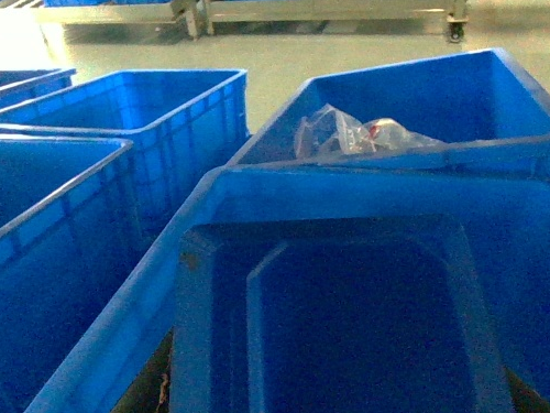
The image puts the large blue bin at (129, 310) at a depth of 26 centimeters.
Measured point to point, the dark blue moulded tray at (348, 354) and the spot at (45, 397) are 20 centimeters apart.
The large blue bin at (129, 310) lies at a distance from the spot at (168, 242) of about 7 centimeters.
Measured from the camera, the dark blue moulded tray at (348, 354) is 6 centimeters away.
